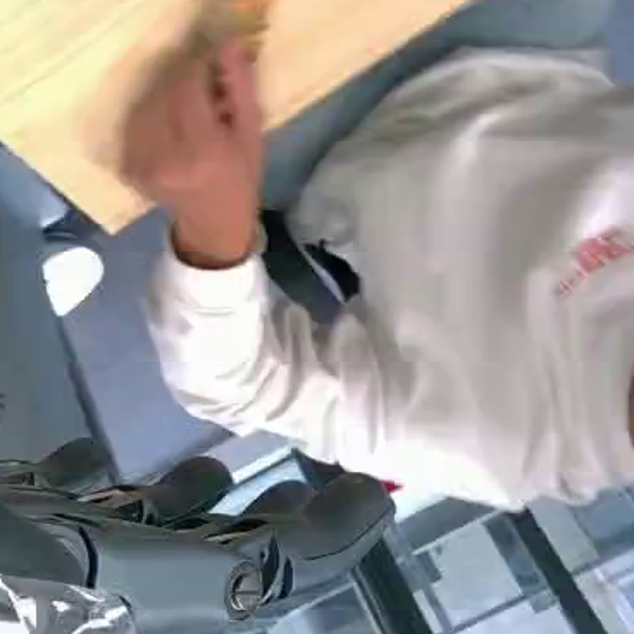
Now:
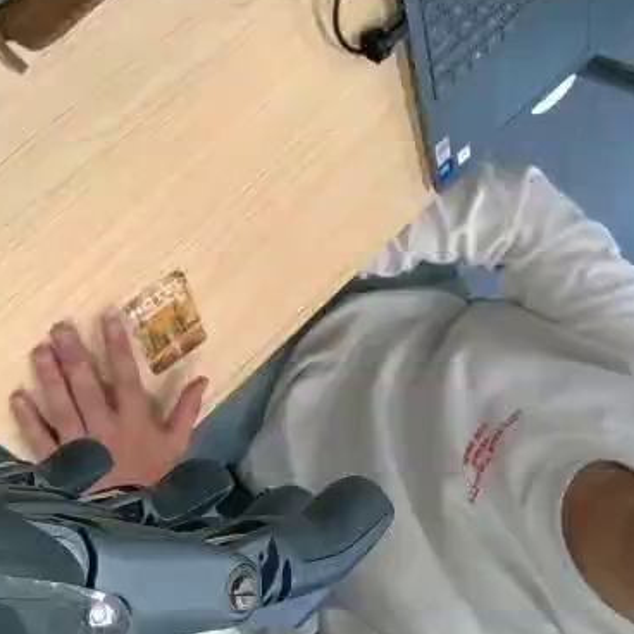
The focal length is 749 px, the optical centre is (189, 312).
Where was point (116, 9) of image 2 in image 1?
out of view
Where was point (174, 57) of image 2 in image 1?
out of view
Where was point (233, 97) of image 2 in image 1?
out of view
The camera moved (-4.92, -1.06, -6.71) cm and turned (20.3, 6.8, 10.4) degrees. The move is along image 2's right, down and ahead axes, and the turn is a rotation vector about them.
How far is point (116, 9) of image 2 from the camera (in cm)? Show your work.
Same point in image 1: out of view, so can't triangulate
Estimated depth ~ 41.9 cm
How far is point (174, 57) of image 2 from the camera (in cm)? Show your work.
Same point in image 1: out of view, so can't triangulate
Estimated depth ~ 45.9 cm
